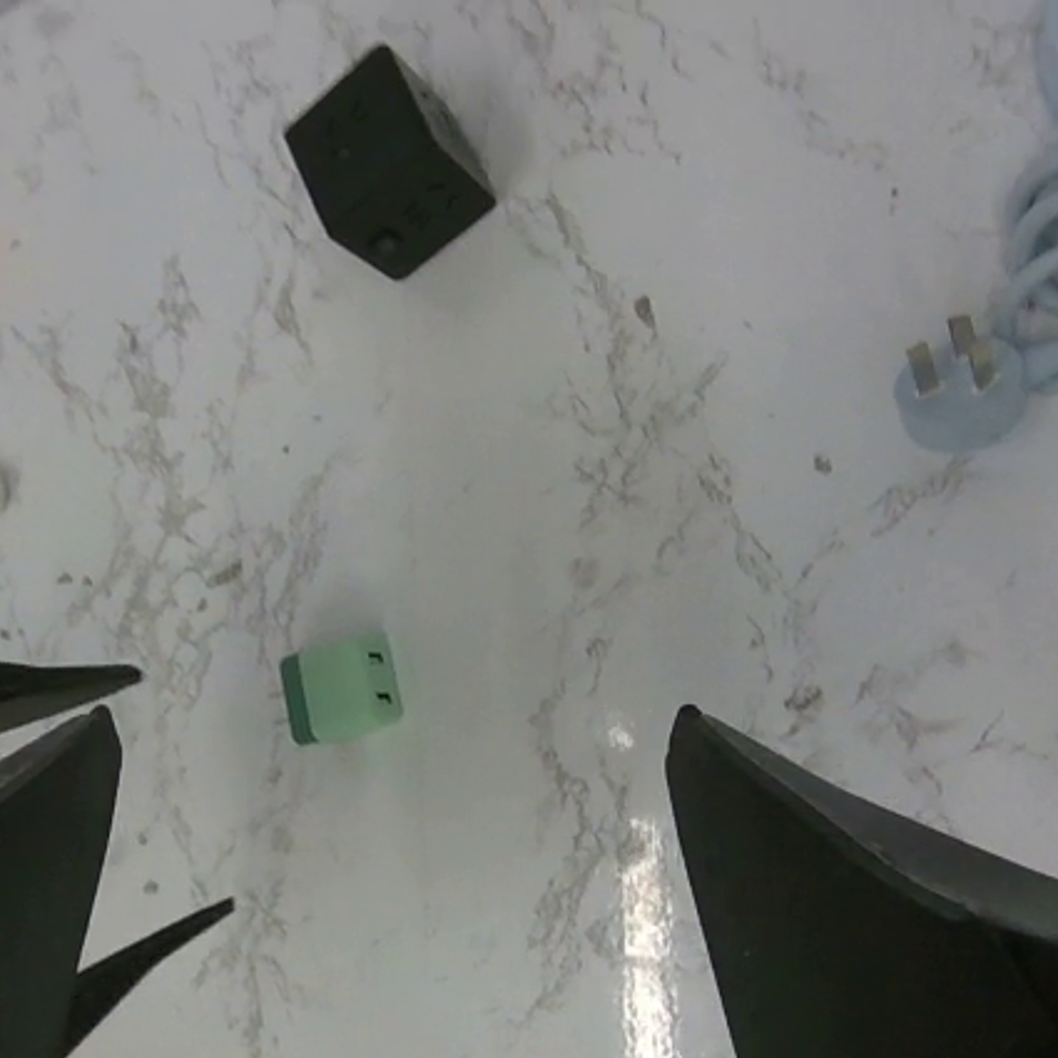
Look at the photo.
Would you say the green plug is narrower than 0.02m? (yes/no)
no
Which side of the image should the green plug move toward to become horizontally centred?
right
